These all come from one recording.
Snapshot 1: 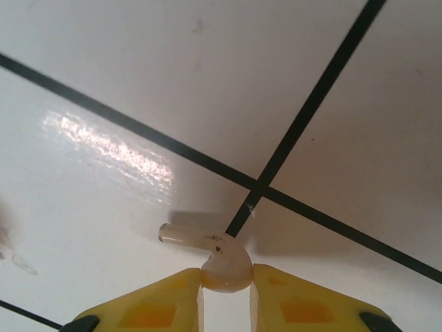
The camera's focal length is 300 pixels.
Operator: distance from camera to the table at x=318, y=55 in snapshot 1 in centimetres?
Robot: 7.6 cm
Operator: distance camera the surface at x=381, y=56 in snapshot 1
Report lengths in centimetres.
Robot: 7.5 cm
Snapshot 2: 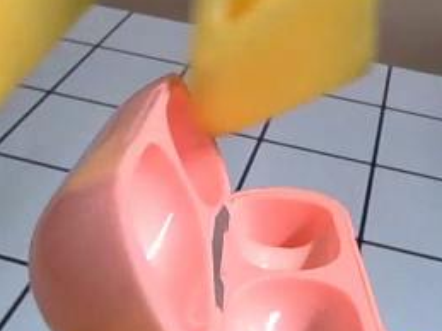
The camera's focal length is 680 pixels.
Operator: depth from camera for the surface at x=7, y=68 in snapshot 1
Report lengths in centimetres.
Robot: 8.5 cm
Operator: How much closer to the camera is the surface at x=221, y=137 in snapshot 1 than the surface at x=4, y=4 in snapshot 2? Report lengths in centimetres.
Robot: 2.7 cm
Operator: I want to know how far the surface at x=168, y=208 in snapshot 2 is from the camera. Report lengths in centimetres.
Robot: 7.5 cm
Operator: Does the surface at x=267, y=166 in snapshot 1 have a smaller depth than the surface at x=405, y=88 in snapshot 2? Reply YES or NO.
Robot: YES
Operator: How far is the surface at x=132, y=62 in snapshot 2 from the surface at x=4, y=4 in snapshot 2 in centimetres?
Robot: 57.8 cm
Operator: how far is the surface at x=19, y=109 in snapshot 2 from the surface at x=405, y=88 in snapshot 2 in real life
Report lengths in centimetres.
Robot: 37.7 cm
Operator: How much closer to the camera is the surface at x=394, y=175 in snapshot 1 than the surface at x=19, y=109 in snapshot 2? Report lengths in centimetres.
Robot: 51.5 cm
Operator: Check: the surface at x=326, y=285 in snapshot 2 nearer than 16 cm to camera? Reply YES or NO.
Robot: YES
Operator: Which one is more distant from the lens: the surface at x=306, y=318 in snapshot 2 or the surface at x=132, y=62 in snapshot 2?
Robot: The surface at x=132, y=62 in snapshot 2
